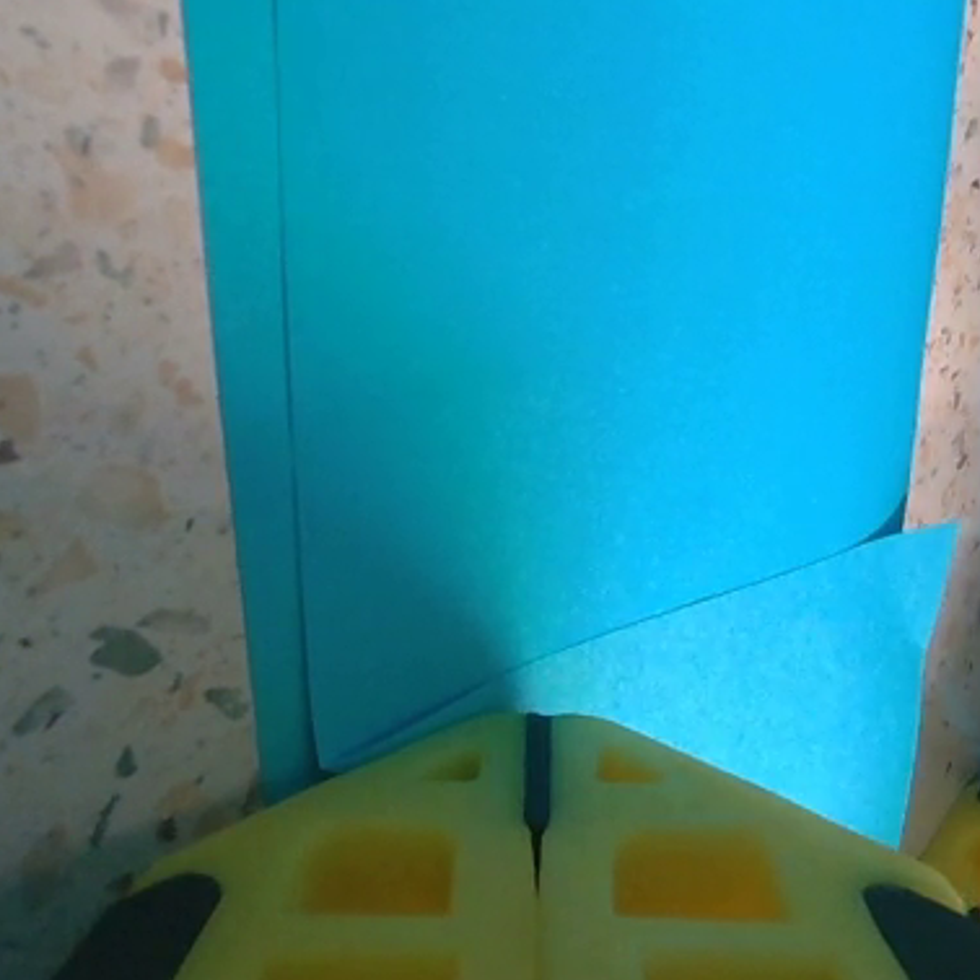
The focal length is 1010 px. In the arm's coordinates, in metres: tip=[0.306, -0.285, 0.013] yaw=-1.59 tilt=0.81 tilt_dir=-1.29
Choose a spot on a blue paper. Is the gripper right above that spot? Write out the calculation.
Blue paper: at (789, 677)
Going straight down, the gripper lands at: (515, 753)
Offset right in the image: about 0.047 m
Offset up in the image: about -0.011 m (as if seen from straight overhead; perspective puts the point's pixel above the landing spot)
Image right, in the arm's axes = (cos(yaw), sin(yaw)) = (cos(-1.59), sin(-1.59)) = (-0.019, -1.000)
Image up, in the arm's axes = (-sin(yaw), cos(yaw)) = (1.000, -0.019)
Move = offset right * image right + offset up * image up = 0.047 * (-0.019, -1.000) + (-0.011) * (1.000, -0.019) = (-0.012, -0.047) m
New position = tip + move = (0.306, -0.285) + (-0.012, -0.047) = (0.294, -0.332) m
Distance to move = sqrt((-0.012)^2 + (-0.047)^2) = 0.049 m
Lined up (within 0.02 m)? 0.049 >= 0.02, so no
